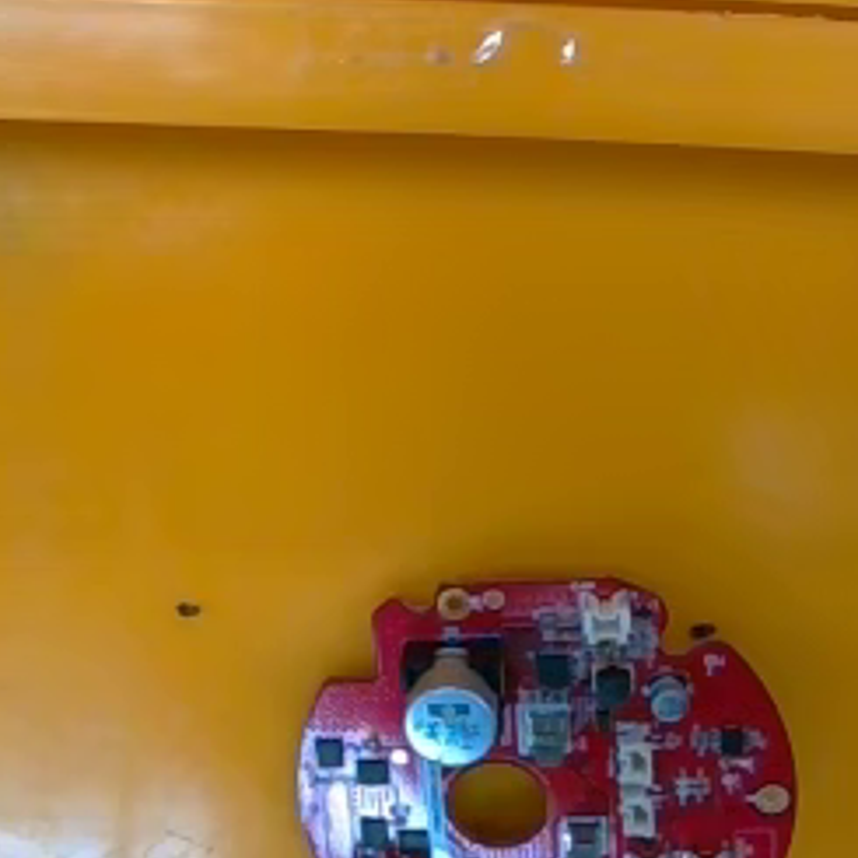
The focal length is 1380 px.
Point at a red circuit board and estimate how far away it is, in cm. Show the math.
Position in the image: (695, 796)
Endpoints: (299, 794), (793, 794)
Size in the image = 793 - 299 = 494 px
Actual size ≈ 9.1 cm
Depth = focal length × actual size / size in the image = 1380 × 9.1 / 494 = 25.4 cm
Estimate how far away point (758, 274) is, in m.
0.232
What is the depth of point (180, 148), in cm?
22.0
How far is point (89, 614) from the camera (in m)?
0.247
